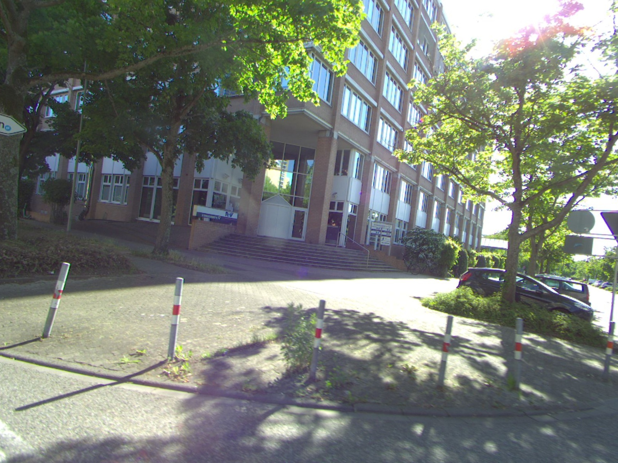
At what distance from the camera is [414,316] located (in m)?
8.75

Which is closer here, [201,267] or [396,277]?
[201,267]

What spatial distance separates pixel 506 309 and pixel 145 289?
894cm

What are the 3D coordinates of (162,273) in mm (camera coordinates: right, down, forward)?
(-3593, 1001, 9443)

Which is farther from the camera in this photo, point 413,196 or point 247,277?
point 413,196

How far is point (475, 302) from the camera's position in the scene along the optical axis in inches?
409

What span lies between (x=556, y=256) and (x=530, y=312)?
37.0 metres

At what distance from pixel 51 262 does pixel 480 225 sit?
69.3m

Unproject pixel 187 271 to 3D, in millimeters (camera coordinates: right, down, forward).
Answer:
(-3366, 1077, 10640)

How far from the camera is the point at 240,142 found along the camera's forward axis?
1357 centimetres

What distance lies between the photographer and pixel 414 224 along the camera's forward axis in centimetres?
3637

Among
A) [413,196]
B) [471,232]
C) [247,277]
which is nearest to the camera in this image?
[247,277]

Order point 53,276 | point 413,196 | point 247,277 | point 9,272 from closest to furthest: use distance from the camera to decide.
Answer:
point 9,272
point 53,276
point 247,277
point 413,196

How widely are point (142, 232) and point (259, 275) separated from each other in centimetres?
1324

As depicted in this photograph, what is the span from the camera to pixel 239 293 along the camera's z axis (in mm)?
8261

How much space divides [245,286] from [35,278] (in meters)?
4.16

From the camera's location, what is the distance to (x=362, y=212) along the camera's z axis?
27.0 m

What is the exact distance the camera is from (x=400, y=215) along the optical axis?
3425 cm

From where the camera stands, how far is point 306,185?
2995cm

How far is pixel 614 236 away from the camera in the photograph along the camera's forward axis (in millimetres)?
8724

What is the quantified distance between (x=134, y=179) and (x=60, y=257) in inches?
856

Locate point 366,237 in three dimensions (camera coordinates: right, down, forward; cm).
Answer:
(440, 46, 2895)
